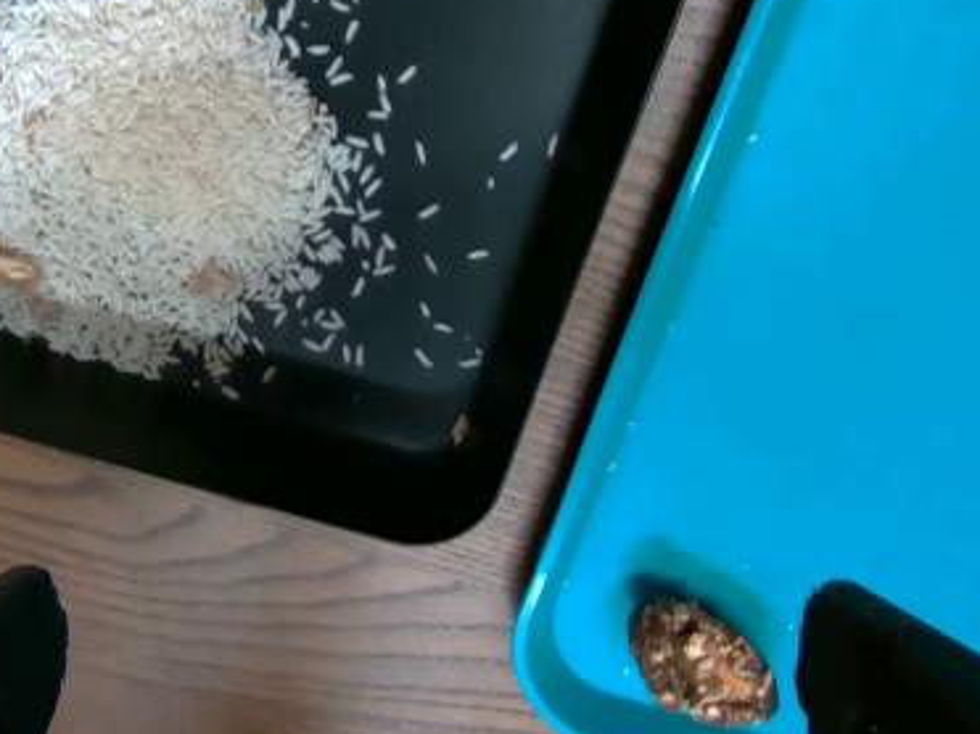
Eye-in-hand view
<question>The brown food scrap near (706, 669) is the target. Which way does the teal tray near (941, 402) have to move in the image to reach it, right or left?</question>
<answer>Left</answer>
<question>If someone slid the teal tray near (941, 402) over to the brown food scrap, would it travel up or down in the frame?</question>
<answer>Down</answer>
<question>Is the brown food scrap too wide for a parallel gripper with a 2 inches stroke?</question>
<answer>No</answer>
